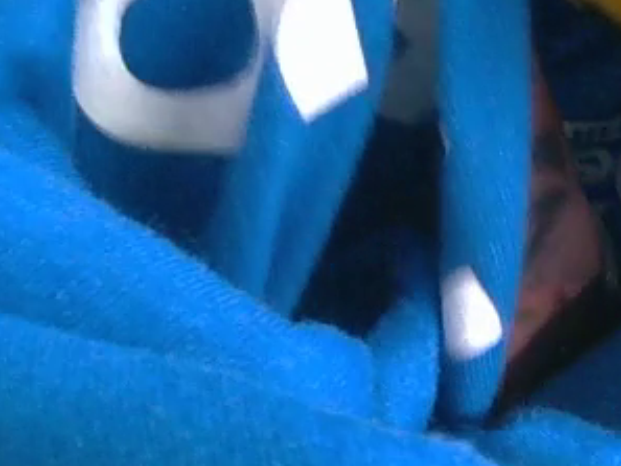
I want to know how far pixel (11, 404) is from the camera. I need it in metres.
0.056 metres
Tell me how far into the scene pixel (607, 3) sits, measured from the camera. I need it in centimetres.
8.5 centimetres
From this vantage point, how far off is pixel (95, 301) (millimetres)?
65 millimetres
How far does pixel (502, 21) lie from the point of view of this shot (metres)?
0.080 metres
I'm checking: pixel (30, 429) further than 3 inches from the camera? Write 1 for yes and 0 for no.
0
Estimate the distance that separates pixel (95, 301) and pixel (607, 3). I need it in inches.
2.3 inches
